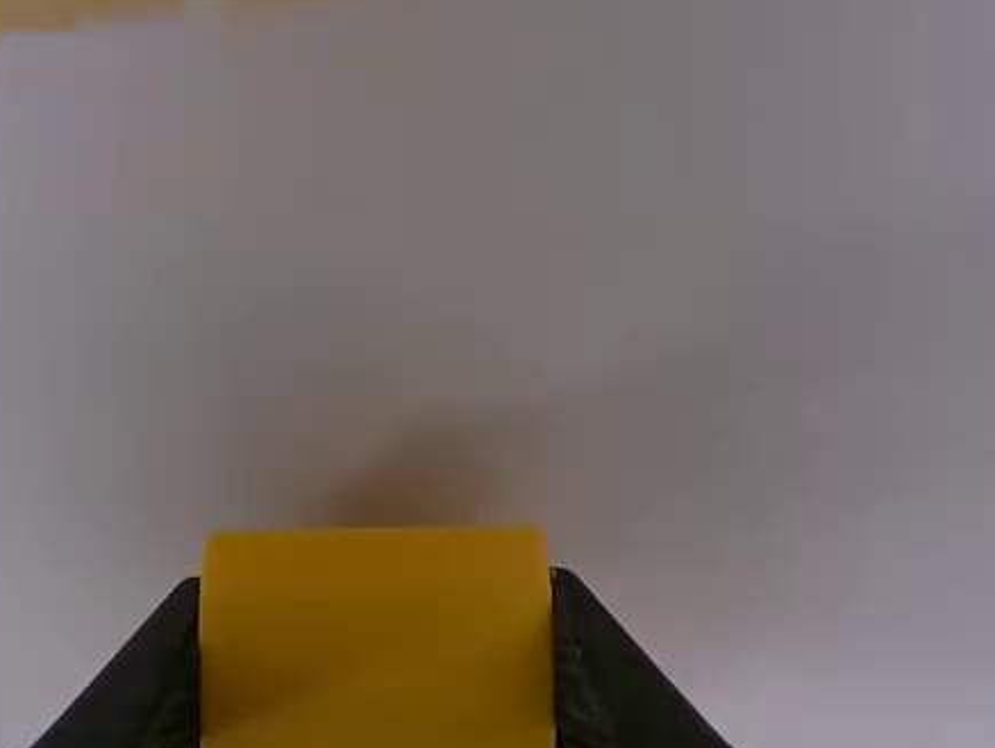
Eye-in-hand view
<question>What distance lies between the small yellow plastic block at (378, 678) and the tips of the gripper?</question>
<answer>0.7in.</answer>
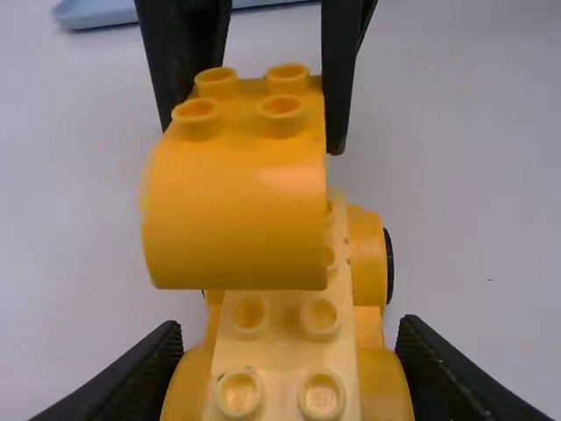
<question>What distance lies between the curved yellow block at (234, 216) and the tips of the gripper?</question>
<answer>2.1in.</answer>
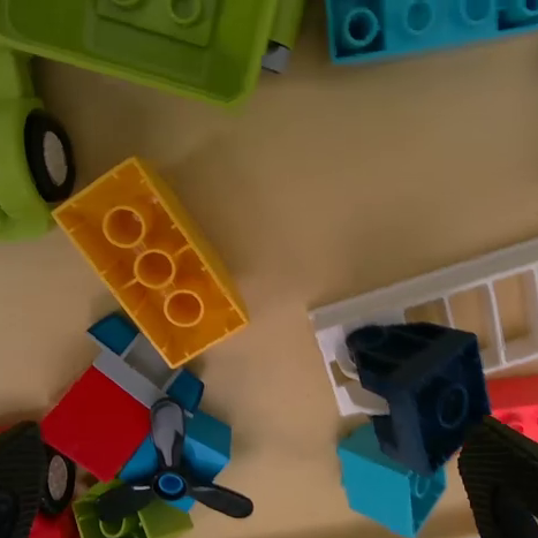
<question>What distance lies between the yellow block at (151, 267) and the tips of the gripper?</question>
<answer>3.0in.</answer>
